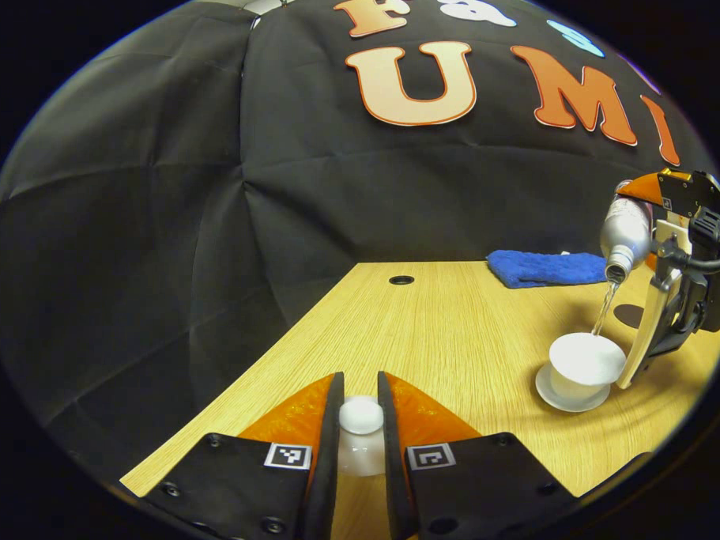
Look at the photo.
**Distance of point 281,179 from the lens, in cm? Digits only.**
59.2

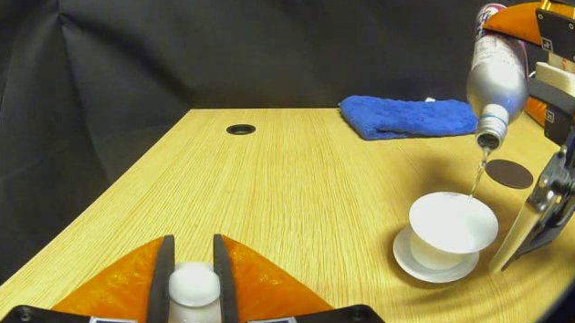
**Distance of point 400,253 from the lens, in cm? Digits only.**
24.1

